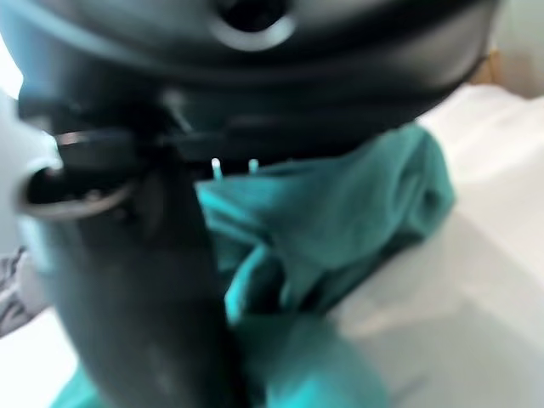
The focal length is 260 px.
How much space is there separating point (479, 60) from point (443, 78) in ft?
0.040

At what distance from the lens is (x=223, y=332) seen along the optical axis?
0.279ft

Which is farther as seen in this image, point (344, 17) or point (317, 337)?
point (317, 337)

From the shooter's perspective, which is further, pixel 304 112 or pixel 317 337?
pixel 317 337

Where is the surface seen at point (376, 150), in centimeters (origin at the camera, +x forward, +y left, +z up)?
(13.4, -5.5, 3.2)

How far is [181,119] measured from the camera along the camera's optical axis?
6.2 cm

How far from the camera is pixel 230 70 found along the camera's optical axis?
5.3 centimetres

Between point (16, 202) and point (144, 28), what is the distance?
0.044 m

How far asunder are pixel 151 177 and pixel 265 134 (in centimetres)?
3.0

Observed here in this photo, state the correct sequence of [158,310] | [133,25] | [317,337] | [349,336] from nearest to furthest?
[133,25] < [158,310] < [317,337] < [349,336]

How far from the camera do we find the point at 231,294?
12.2cm

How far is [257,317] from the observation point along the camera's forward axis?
112 mm

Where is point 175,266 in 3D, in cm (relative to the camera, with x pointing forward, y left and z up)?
(6.9, 2.6, -1.4)

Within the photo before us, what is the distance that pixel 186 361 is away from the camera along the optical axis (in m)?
0.076

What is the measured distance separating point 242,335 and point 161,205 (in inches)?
2.61

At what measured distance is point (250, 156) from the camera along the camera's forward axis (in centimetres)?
7.4

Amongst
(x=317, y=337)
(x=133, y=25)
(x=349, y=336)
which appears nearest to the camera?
(x=133, y=25)

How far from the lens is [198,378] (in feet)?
0.264

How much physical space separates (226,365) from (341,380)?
1.82 inches

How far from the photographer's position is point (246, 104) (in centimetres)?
6.0

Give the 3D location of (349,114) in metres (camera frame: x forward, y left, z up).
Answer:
(0.064, -0.020, 0.025)

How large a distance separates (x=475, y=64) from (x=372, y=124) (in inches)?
1.09
